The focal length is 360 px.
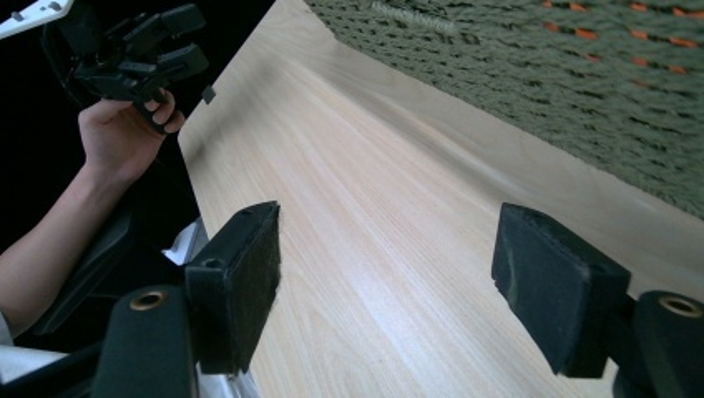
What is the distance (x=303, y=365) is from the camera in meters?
0.24

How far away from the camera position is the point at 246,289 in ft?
0.24

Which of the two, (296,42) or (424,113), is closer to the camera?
(424,113)

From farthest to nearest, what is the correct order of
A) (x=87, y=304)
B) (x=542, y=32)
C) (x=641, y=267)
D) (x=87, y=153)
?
1. (x=87, y=304)
2. (x=87, y=153)
3. (x=641, y=267)
4. (x=542, y=32)

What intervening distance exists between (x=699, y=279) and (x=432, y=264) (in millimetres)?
114

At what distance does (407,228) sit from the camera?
23.4 cm

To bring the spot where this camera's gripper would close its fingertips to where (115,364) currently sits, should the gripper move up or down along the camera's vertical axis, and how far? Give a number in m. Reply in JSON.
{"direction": "down", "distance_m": 0.017}

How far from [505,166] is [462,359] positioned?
108mm

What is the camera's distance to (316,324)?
249 mm

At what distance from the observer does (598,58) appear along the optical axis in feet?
0.37

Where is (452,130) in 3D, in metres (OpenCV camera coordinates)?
(0.068, -0.046, 0.243)

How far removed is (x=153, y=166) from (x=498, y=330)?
49.6cm

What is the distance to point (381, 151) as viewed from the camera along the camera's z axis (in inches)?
10.88

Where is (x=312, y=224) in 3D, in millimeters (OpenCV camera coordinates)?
(-31, 21, 292)

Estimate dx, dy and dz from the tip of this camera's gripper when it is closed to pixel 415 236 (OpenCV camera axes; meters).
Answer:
(0.032, 0.017, 0.115)

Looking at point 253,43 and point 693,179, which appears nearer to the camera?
point 693,179

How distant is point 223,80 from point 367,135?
0.36 m

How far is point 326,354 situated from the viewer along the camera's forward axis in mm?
234

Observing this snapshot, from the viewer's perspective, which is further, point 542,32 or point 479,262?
point 479,262

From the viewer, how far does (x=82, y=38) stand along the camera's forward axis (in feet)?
1.13

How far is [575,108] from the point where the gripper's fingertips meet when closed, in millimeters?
99

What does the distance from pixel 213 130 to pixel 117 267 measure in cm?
22.1

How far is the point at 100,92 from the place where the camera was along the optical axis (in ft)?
1.22

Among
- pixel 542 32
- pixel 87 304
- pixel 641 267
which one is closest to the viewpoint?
pixel 542 32

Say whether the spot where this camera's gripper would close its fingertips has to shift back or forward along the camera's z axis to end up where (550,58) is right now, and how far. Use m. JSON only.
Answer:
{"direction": "forward", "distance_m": 0.020}

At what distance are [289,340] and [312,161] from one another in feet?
0.50

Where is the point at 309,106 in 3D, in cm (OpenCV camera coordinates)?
(-4.2, -9.3, 36.6)
